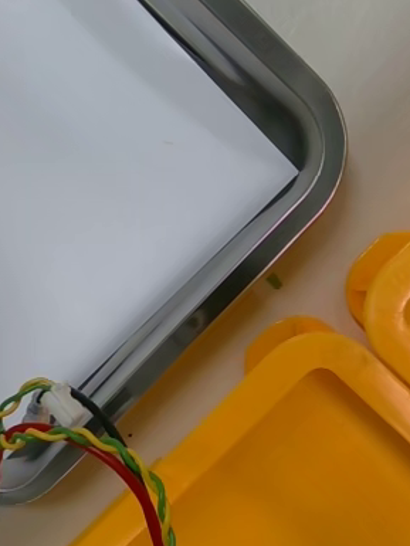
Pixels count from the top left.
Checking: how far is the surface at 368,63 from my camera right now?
26.7 cm
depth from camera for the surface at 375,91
26.9 cm
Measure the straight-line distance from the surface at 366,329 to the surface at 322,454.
10.5 cm
